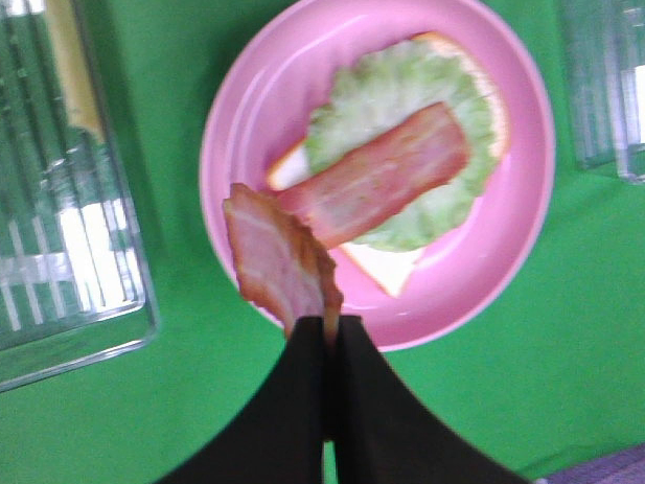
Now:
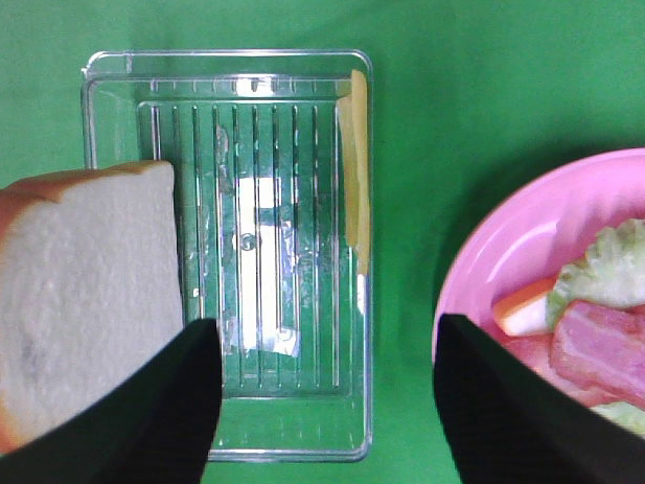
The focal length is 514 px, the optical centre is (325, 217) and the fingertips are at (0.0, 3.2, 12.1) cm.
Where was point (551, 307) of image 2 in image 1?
[310, 152]
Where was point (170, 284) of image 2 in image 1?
out of view
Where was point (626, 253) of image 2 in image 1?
[363, 87]
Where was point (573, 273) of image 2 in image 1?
[321, 116]
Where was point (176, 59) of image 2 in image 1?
out of view
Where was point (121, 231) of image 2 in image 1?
out of view
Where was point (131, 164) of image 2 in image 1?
out of view
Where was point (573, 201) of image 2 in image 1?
[314, 41]
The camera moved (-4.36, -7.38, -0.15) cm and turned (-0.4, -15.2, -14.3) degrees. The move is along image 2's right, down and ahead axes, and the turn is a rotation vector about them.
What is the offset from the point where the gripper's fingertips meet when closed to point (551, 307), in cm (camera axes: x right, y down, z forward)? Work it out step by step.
Same point in image 1: (310, 152)
Lens distortion: small
Corrected for the turn = (310, 152) rotated by (0.4, 15.2, 14.3) degrees = (465, 162)
Shift in y = 162 - 307 = -145 px
Pixels from centre = 162 - 217 = -55 px
Depth = (focal length * move down - pixels from centre * move ahead) / shift = (514 * (-7.38) - (-55) * (-0.15)) / (-145) = (-3793.32 - 8.25) / (-145) = -3801.57 / (-145) = 26.2 cm
Right of the camera = (x - centre x) * depth / focal length = (551 - 325) * 26.2 / 514 = 11.5 cm
Down from the camera = (y - centre y) * depth / focal length = (307 - 217) * 26.2 / 514 = 4.6 cm
From the fingertips = (right, down, depth) - fingertips = (11.5, 4.6, 26.2) - (0.0, 3.2, 12.1) = (11.5, 1.4, 14.1) cm
Is that point where the fingertips would close? no
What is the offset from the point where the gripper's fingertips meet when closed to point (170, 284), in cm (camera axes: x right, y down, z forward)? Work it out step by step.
Same point in image 1: out of view, so can't triangulate
Depth by eye: about 27.5 cm
Right of the camera = (x - centre x) * depth / focal length = (170 - 325) * 27.5 / 514 = -8.3 cm
Down from the camera = (y - centre y) * depth / focal length = (284 - 217) * 27.5 / 514 = 3.6 cm
From the fingertips = (right, down, depth) - fingertips = (-8.3, 3.6, 27.5) - (0.0, 3.2, 12.1) = (-8.3, 0.4, 15.4) cm
Is that point where the fingertips would close? no
